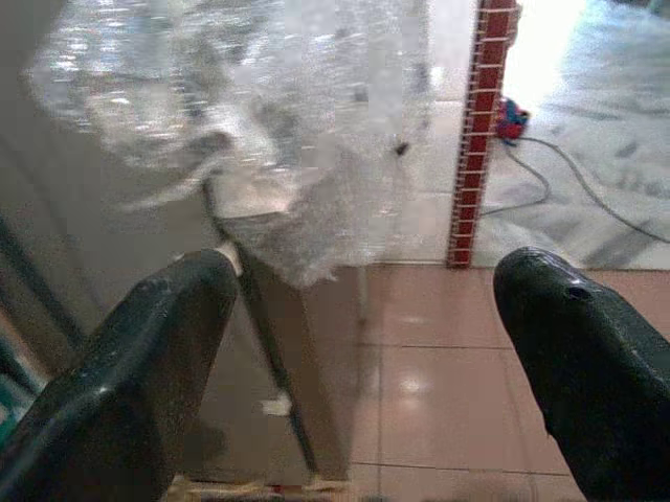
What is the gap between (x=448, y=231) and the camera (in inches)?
45.52

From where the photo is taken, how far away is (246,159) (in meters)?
0.250

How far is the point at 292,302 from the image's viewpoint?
413 mm

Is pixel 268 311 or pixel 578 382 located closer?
pixel 578 382

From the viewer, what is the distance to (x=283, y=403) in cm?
57.1

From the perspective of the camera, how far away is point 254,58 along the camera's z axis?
23.4 cm

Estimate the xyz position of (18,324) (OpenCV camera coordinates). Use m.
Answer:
(-0.337, 0.078, 0.450)

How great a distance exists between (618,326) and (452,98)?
0.946 meters

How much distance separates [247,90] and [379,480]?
823 millimetres

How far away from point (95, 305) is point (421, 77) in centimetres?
40.5

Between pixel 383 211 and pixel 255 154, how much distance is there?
25.0 centimetres

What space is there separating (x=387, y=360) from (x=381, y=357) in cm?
1.7

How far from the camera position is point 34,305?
45.5 centimetres

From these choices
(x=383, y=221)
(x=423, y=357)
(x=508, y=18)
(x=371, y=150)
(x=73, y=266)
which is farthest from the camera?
(x=423, y=357)

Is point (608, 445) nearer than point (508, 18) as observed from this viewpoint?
Yes

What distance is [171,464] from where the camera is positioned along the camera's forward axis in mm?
71

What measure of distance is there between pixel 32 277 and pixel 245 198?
0.928 feet

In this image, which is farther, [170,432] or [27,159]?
[27,159]

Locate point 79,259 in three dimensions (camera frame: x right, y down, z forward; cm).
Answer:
(-24.4, 0.8, 40.3)

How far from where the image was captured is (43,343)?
0.489 meters

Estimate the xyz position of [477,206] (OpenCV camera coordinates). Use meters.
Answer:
(0.361, -0.114, 1.089)

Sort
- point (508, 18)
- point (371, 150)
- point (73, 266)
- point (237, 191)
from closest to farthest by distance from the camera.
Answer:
point (237, 191) < point (371, 150) < point (73, 266) < point (508, 18)

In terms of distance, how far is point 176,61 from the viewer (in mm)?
215
